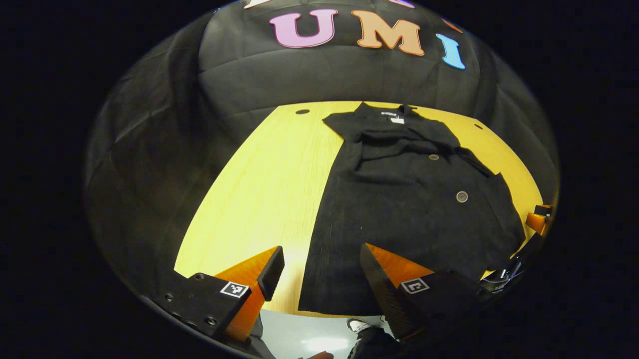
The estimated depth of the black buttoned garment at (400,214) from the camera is 18.4 cm.
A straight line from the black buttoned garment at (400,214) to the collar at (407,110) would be 39.4 cm long.
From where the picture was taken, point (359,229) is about 17.7 cm away.
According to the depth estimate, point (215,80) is 51.0 cm from the camera.
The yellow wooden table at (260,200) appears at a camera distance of 23.0 cm.
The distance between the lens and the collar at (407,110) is 38.6 cm.
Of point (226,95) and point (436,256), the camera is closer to point (436,256).
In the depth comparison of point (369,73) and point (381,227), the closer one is point (381,227).
